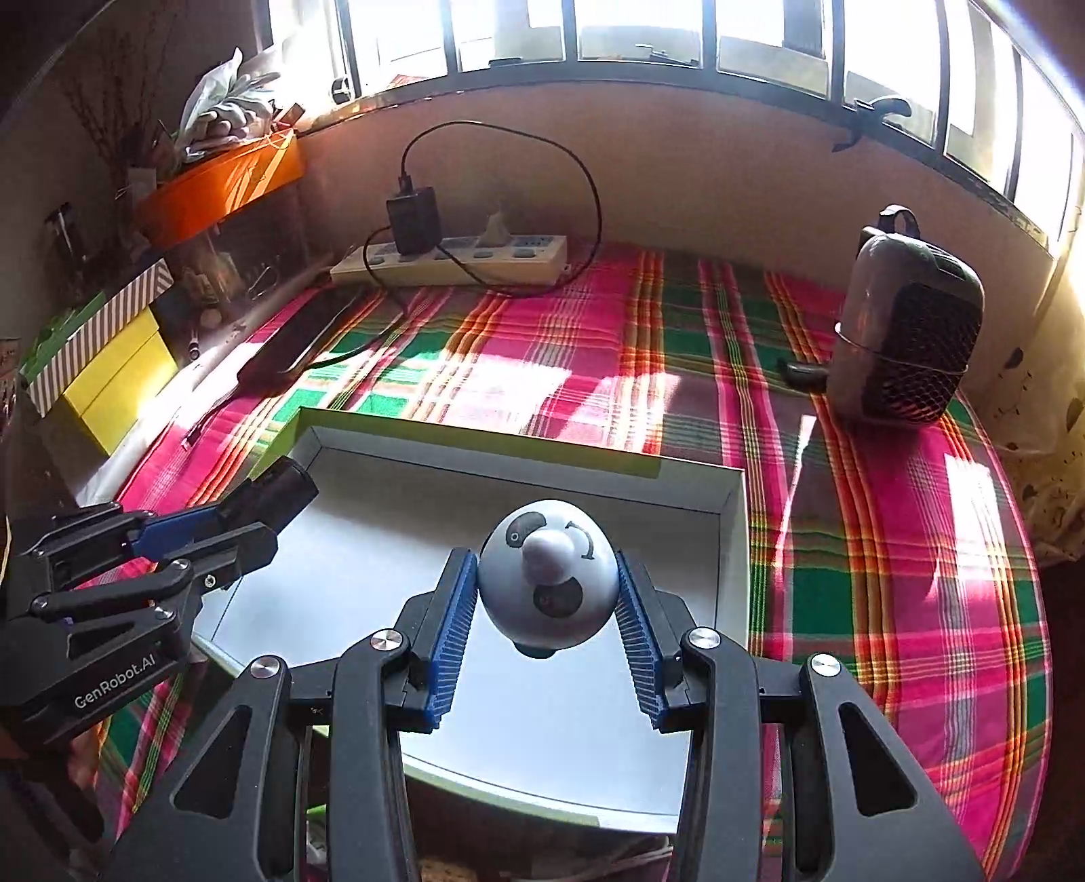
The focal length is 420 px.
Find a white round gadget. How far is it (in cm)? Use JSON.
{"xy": [548, 564], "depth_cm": 10.4}
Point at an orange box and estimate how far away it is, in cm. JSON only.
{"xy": [235, 179], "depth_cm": 30.0}
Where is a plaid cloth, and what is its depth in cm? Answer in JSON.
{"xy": [890, 558], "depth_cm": 16.5}
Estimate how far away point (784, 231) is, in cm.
34.8
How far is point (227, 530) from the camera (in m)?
0.142
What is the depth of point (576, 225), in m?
0.425
